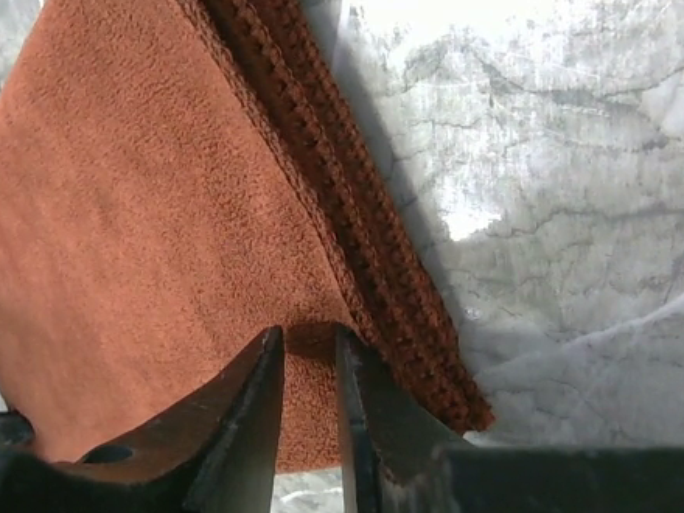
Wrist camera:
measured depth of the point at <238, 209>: 15.3 centimetres.
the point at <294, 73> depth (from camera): 13.3 centimetres.
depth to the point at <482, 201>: 12.0 centimetres.
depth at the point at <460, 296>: 13.0 centimetres.
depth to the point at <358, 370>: 11.1 centimetres.
